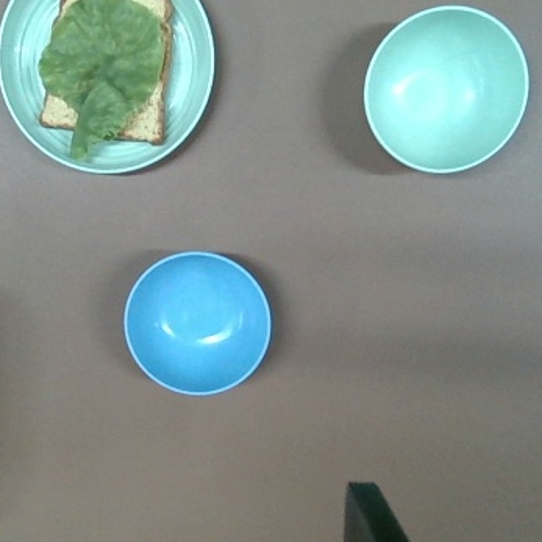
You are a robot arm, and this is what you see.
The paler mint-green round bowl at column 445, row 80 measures 0.135 m across.
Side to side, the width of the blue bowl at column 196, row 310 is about 0.136 m.
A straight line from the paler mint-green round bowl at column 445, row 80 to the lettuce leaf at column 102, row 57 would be 0.310 m long.
